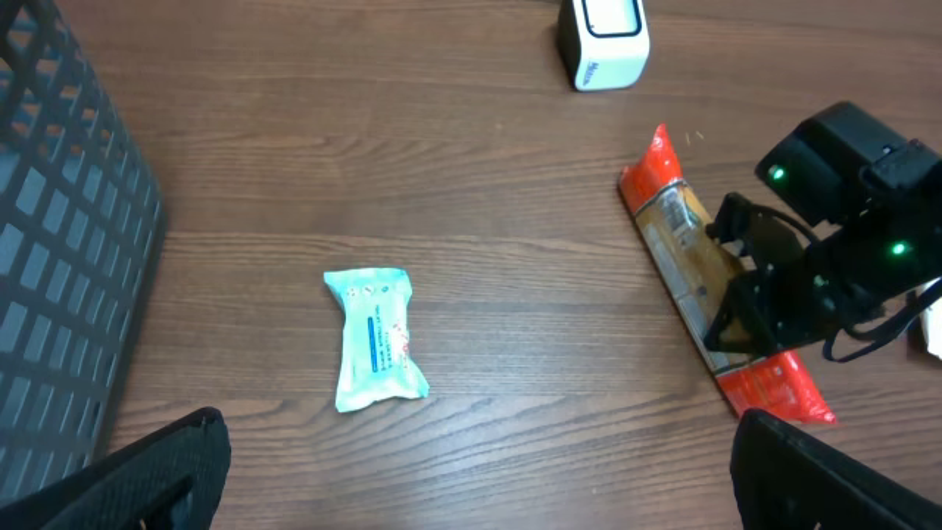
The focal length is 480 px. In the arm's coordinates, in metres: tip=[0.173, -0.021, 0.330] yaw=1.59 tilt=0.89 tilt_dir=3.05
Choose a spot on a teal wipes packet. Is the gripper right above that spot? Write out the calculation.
Teal wipes packet: at (380, 376)
Where the gripper would land: (413, 473)
Gap right in the picture: about -0.033 m
Gap up in the picture: about 0.074 m
Picture right, in the arm's axes = (cos(yaw), sin(yaw)) = (cos(1.59), sin(1.59)) = (-0.019, 1.000)
Picture up, in the arm's axes = (-sin(yaw), cos(yaw)) = (-1.000, -0.019)
Move = gap right * picture right + gap up * picture up = -0.033 * (-0.019, 1.000) + 0.074 * (-1.000, -0.019) = (-0.073, -0.034) m
New position = tip + move = (0.173, -0.021) + (-0.073, -0.034) = (0.100, -0.055) m
Distance to move = sqrt((-0.073)^2 + (-0.034)^2) = 0.081 m
Lined up (within 0.02 m)? 0.081 >= 0.02, so no
